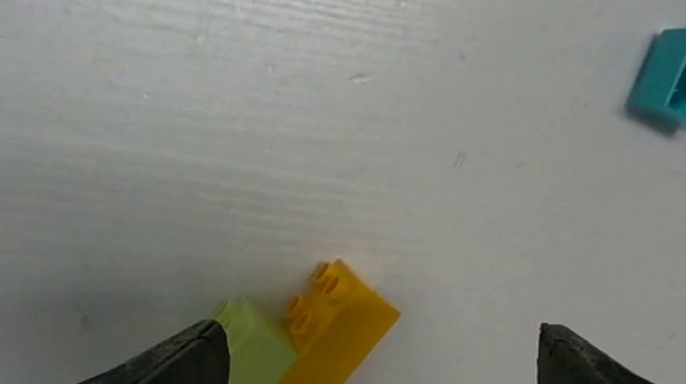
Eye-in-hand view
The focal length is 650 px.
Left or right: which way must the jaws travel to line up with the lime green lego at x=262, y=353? left
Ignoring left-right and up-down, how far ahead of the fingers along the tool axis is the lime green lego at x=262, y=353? 3.0 centimeters
